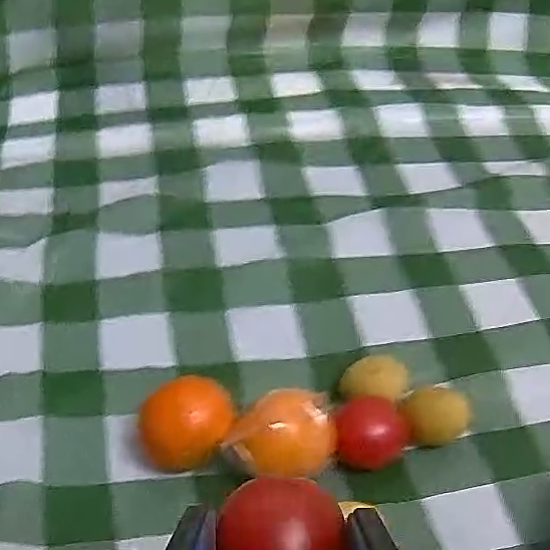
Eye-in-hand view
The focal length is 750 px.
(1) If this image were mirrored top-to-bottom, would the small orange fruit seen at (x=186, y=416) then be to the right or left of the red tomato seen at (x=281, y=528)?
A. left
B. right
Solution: A
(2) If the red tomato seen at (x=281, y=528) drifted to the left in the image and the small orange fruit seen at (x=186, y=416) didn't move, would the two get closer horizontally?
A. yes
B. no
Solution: A
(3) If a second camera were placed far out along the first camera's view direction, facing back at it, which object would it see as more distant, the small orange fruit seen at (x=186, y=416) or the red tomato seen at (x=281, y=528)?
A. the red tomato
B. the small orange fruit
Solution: A
